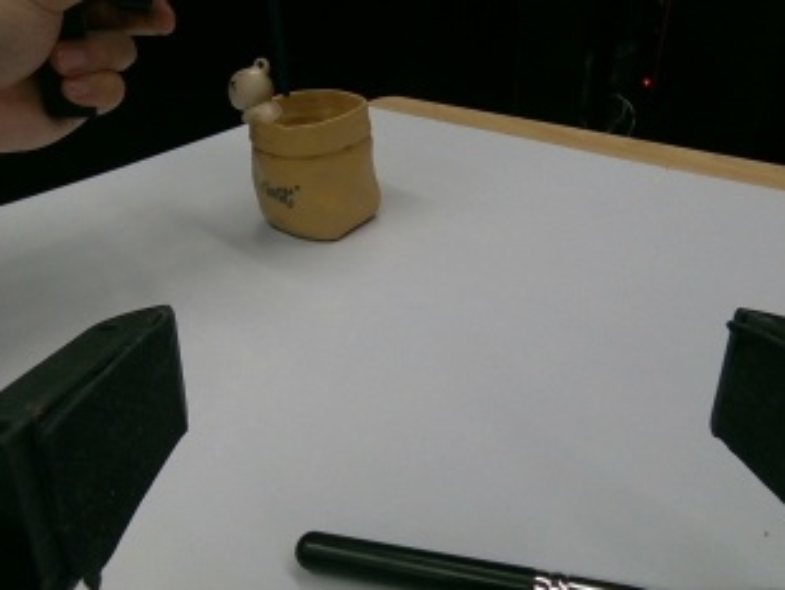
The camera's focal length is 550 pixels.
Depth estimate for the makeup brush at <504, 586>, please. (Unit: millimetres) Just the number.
154
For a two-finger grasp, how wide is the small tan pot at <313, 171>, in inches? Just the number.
3.1
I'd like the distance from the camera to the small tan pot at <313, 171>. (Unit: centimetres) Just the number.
32.9
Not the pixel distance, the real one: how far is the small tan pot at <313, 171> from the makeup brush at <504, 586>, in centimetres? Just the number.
24.9
